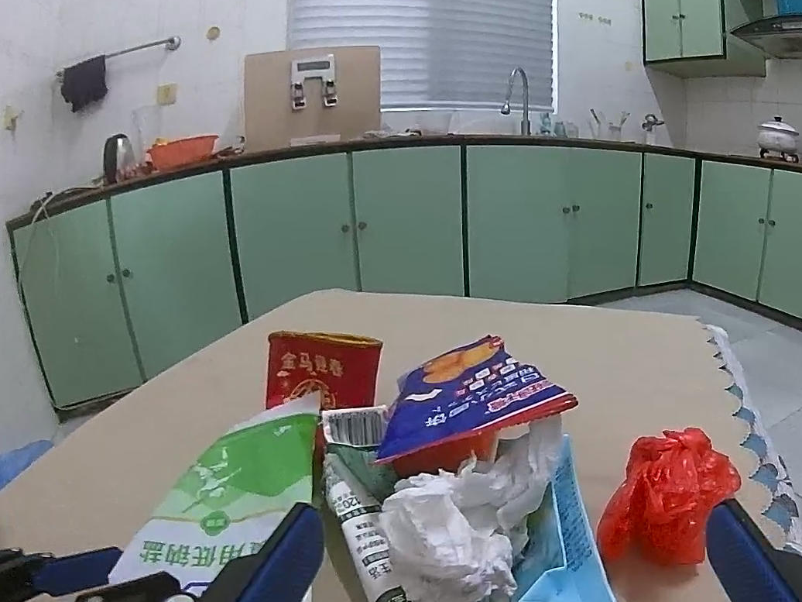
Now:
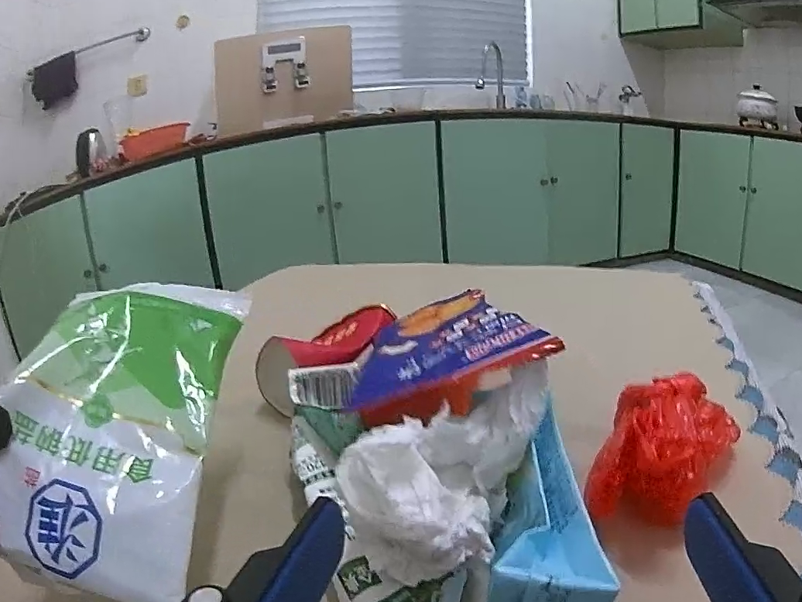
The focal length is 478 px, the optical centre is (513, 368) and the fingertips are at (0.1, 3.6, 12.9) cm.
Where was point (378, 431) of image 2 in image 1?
[416, 483]
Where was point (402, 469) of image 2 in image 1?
[438, 516]
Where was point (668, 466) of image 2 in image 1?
[672, 516]
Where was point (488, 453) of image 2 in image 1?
[510, 498]
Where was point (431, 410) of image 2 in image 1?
[459, 459]
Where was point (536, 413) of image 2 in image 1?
[553, 461]
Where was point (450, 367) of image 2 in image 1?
[474, 419]
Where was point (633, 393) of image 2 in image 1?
[644, 446]
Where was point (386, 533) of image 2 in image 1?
[425, 572]
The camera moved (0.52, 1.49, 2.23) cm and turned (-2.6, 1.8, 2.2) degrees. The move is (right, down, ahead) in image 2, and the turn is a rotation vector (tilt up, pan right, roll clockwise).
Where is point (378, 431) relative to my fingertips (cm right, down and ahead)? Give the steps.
Match in image 1: (416, 483)
Lens distortion: small
With the camera's turn undone = (416, 483) rotated by (2.6, -1.8, -2.2) degrees = (405, 465)
Disparity in y = 465 - 431 = 34 px
Pixels from centre = 465 - 368 = 97 px
Depth = (focal length × move down - pixels from centre × move ahead) / disparity = (478 × 1.49 - 97 × 2.23) / 34 = (712.22 - 216.31) / 34 = 495.91 / 34 = 14.6 cm
Right of the camera ≈ -4.3 cm
Down from the camera ≈ 2.0 cm
Offset = (right, down, depth) - fingertips = (-4.3, 2.0, 14.6) - (0.1, 3.6, 12.9) = (-4.4, -1.6, 1.7) cm
Would closing now pinch that exact spot? no
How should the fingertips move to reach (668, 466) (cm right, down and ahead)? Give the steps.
Match in image 1: (672, 516)
Lens distortion: too large to triangulate
Depth ≈ 17.2 cm
Right of the camera ≈ 5.9 cm
Down from the camera ≈ 3.7 cm
Offset = (right, down, depth) - fingertips = (5.9, 3.7, 17.2) - (0.1, 3.6, 12.9) = (5.8, 0.1, 4.3) cm
Would closing now pinch that exact spot? no
